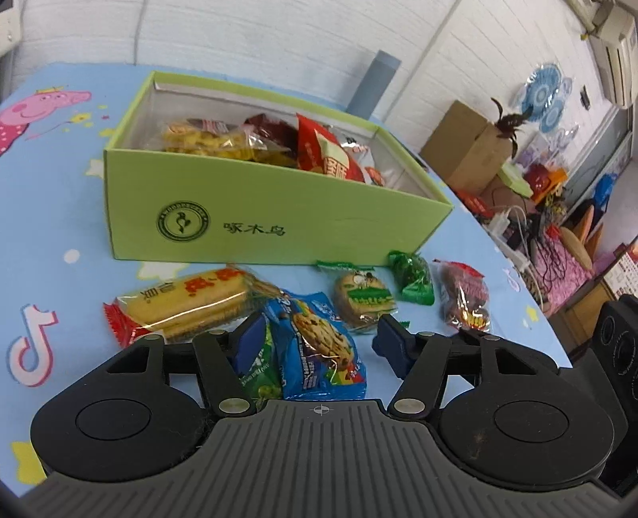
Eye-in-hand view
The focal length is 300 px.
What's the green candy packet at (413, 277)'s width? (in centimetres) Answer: Approximately 4 cm.
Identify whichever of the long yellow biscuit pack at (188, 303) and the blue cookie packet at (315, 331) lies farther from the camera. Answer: The blue cookie packet.
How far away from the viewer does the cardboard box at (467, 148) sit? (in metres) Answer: Approximately 0.80 m.
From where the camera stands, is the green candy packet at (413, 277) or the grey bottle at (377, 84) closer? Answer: The green candy packet.
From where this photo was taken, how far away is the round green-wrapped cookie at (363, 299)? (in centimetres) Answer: Approximately 24 cm.
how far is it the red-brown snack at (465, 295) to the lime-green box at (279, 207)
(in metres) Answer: Approximately 0.23 m.
